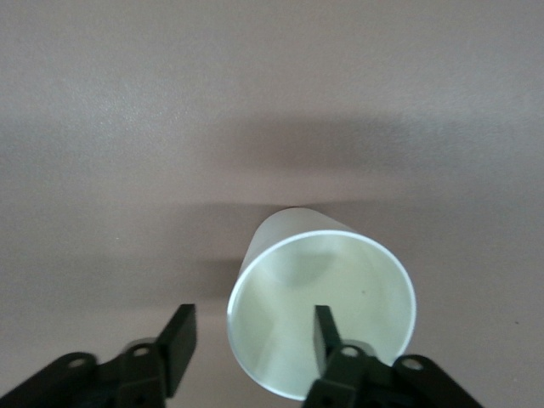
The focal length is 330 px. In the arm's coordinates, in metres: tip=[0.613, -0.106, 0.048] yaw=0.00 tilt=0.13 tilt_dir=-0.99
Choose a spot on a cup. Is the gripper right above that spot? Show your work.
Cup: pixel (293, 297)
Where the gripper would land: (253, 332)
Gap right in the image ≈ 0.026 m
Gap up in the image ≈ -0.003 m
Image right, in the arm's axes = (cos(yaw), sin(yaw)) = (cos(0.00), sin(0.00)) = (1.000, 0.000)
Image up, in the arm's axes = (-sin(yaw), cos(yaw)) = (0.000, 1.000)
Move = gap right × image right + gap up × image up = 0.026 × (1.000, 0.000) + (-0.003) × (0.000, 1.000) = (0.026, -0.003) m
Goal = tip + move = (0.613, -0.106) + (0.026, -0.003) = (0.639, -0.109) m
Length of the move = √(0.026² + (-0.003)²) = 0.026 m
Lined up (within 0.02 m)? 0.026 ≥ 0.02, so no
